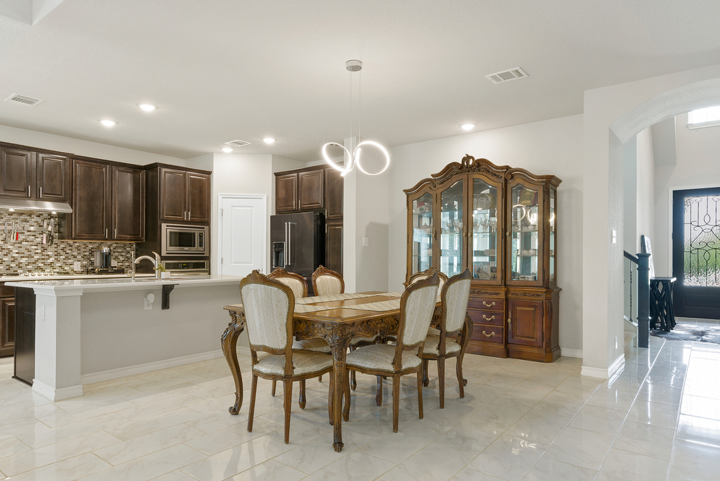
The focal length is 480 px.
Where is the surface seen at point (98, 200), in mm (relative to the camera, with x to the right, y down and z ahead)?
(-3367, -507, 6129)

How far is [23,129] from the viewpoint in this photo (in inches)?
224

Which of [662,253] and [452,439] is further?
[662,253]

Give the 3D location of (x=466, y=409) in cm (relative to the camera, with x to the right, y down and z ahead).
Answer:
(75, 121, 341)

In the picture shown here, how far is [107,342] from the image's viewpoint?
410 cm

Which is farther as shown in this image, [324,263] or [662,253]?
[662,253]

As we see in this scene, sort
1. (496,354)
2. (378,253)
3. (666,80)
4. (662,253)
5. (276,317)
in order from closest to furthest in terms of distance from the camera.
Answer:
(276,317) < (666,80) < (496,354) < (378,253) < (662,253)

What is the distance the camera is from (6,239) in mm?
5549

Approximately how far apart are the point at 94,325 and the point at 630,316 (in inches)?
253

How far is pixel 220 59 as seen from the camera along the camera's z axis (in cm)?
371

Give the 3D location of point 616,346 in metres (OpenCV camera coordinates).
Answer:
(2.39, 0.99, 4.53)

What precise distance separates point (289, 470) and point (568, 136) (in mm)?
4521

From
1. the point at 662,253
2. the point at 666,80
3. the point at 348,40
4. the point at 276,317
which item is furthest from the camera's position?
the point at 662,253

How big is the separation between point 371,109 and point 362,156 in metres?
1.53

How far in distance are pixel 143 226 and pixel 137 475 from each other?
490 centimetres

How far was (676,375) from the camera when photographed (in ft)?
14.6

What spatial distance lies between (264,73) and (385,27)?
1.26 metres

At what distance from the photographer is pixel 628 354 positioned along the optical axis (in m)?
5.45

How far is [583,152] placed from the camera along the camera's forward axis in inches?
201

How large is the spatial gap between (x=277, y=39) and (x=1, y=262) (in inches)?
178

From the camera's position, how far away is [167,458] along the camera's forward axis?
254 cm

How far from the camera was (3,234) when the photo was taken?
5522 millimetres

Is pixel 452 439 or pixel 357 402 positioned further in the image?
pixel 357 402
